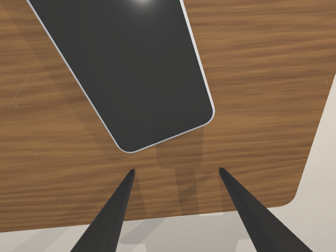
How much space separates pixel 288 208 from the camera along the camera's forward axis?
0.15 metres

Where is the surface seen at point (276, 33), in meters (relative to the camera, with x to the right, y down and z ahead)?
(0.068, -0.058, 0.093)

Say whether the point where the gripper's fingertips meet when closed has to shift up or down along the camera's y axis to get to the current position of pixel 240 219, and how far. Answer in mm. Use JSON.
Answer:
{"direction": "down", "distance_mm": 61}

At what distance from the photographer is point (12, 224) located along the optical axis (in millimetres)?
142

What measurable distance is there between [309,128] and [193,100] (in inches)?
3.93

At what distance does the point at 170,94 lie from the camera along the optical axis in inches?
3.78

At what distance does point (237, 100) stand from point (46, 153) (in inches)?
5.96

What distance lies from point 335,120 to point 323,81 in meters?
0.04

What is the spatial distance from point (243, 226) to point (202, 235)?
4.5 cm

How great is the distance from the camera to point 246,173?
13.3 centimetres

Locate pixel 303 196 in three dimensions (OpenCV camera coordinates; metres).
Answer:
(0.135, 0.071, 0.148)

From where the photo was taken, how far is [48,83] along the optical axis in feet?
0.32

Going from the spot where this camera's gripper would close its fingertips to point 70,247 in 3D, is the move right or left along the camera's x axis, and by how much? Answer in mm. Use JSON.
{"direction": "left", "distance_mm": 112}

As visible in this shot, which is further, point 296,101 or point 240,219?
point 240,219

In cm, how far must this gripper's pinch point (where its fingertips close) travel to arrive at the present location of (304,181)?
12.4

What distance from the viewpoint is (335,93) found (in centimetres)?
11.0

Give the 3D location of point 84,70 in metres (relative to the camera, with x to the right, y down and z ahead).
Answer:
(-0.049, -0.033, 0.088)

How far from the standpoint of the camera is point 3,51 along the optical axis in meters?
0.09

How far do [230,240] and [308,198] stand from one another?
3.61 inches

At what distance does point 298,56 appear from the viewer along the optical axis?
9.9cm

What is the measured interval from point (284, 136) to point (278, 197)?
68 millimetres

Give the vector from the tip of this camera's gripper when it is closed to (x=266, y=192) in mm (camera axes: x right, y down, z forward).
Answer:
(87, 27, 19)

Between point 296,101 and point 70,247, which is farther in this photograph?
point 70,247

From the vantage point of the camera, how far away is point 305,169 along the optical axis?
135 millimetres
